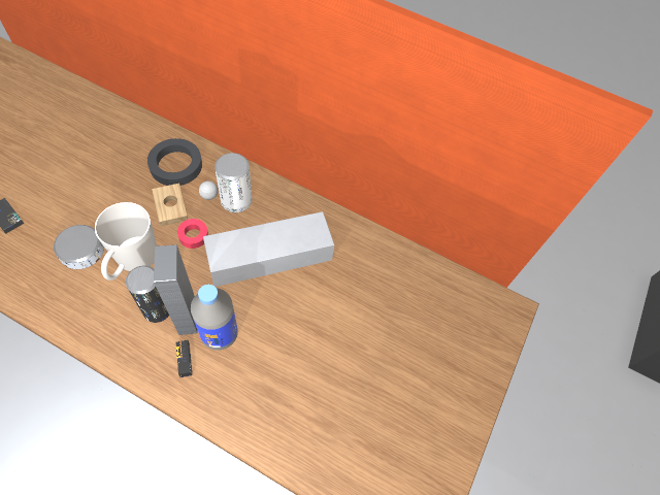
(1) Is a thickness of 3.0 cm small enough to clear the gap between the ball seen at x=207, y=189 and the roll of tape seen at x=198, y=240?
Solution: yes
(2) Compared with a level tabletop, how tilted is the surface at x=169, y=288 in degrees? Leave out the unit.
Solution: 90
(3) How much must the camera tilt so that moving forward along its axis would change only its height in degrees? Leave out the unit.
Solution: 30
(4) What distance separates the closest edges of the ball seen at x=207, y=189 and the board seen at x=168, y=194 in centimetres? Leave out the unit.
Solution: 3.5
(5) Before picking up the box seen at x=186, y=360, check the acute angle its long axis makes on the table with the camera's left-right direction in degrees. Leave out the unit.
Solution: 78
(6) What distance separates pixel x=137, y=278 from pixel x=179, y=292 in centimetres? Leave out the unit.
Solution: 10.5
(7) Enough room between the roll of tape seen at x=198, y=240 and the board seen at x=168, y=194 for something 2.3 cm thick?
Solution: no
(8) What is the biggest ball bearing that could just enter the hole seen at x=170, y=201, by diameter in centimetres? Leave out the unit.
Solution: 2.9
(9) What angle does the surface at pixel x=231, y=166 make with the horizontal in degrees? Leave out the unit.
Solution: 0
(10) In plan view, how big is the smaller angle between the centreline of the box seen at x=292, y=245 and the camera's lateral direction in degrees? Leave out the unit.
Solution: 17
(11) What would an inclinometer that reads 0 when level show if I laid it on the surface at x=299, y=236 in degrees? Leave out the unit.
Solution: 0
